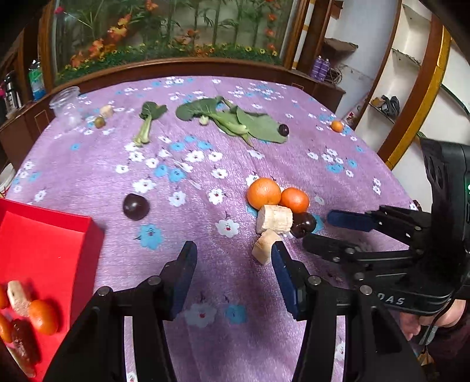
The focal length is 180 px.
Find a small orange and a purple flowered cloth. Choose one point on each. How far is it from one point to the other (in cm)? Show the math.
Small orange: pixel (263, 191), depth ≈ 17.9 cm
Purple flowered cloth: pixel (235, 331), depth ≈ 11.8 cm
Gap across the image ≈ 11.8 cm
Depth gap = 17.9 − 11.8 = 6.1 cm
Straight-line distance = √(gap across the image² + depth gap²) = √(11.8² + 6.1²) = 13.3 cm
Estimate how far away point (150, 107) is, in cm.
30.2
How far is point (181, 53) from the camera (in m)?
0.871
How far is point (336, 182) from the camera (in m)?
0.261
